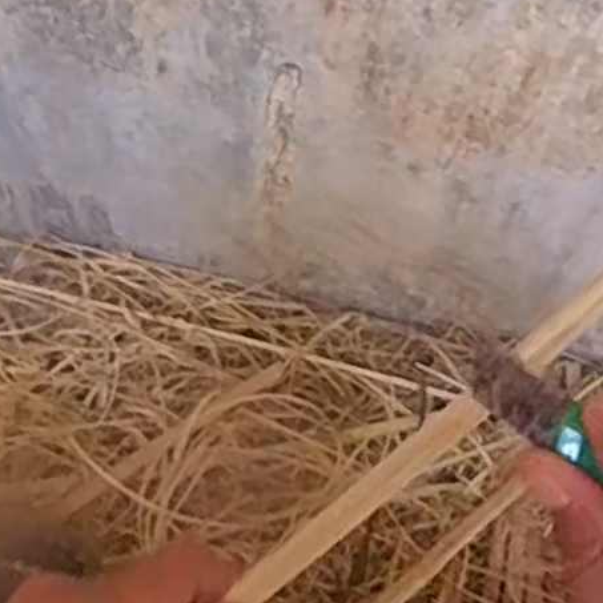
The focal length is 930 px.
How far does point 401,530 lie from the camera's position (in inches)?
36.23

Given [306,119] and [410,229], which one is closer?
[306,119]

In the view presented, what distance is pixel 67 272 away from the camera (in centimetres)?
105.4

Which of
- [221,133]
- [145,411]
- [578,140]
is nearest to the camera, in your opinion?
[578,140]

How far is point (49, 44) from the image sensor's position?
0.785m

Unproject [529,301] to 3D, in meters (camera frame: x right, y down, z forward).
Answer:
(0.232, -0.002, 0.976)

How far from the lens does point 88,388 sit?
95.9 cm

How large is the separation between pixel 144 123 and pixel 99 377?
27.8 cm

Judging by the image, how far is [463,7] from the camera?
666 millimetres

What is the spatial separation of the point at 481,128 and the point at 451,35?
0.347ft

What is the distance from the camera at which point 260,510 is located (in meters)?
0.896

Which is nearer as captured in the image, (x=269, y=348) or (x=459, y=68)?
(x=459, y=68)

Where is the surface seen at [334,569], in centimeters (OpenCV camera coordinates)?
(2.9, 24.8, 89.5)

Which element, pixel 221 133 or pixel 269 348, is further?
pixel 269 348

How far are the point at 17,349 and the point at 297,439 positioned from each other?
0.314 m

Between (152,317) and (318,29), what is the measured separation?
16.55 inches

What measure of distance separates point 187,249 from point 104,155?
169 mm

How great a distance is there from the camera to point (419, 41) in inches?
27.64

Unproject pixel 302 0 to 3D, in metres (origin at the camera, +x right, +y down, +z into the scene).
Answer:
(0.001, -0.227, 0.687)

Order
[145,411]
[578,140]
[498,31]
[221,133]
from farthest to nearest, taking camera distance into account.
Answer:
[145,411] > [221,133] > [578,140] > [498,31]

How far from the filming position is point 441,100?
754 mm

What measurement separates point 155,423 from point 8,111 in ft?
1.130

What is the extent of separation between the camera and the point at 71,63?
804 millimetres
